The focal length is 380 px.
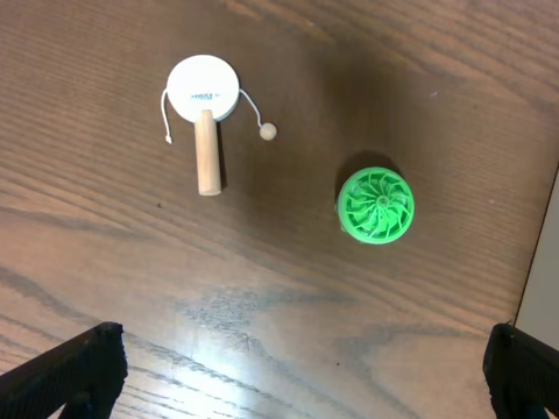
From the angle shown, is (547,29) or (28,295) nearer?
(28,295)

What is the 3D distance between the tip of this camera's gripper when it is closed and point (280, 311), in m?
0.174

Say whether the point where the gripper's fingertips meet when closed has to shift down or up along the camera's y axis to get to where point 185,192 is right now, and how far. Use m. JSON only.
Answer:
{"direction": "up", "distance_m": 0.046}

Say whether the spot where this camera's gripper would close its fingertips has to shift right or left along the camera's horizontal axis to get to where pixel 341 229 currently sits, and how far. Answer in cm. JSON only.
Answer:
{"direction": "right", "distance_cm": 4.1}

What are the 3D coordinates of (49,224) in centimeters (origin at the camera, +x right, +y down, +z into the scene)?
(-15.8, 1.0, 26.8)

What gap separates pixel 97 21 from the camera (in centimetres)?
28.4

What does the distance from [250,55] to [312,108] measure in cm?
6.1

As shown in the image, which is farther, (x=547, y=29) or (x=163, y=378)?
(x=547, y=29)

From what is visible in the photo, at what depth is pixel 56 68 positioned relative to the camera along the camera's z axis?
28.0 centimetres

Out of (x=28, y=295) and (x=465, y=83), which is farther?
(x=465, y=83)

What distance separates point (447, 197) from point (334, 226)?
0.088m

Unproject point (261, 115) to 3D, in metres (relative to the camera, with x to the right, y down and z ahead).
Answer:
(-0.013, -0.069, 0.279)

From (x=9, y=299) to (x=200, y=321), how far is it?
12.8 cm

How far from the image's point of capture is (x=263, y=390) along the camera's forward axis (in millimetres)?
259

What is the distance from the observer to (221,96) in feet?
0.886

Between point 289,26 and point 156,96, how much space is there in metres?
0.113

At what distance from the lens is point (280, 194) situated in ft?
0.897

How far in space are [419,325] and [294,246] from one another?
10.7cm

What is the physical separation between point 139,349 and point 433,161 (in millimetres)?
249

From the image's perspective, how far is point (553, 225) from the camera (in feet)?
0.843

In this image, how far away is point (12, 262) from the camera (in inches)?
10.43

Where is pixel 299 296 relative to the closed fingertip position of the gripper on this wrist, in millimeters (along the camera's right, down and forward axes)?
(10, 27, 171)

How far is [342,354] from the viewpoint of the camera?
263 millimetres

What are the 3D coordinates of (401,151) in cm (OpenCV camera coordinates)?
(9.1, -4.3, 27.9)

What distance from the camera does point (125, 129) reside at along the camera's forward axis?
0.276m
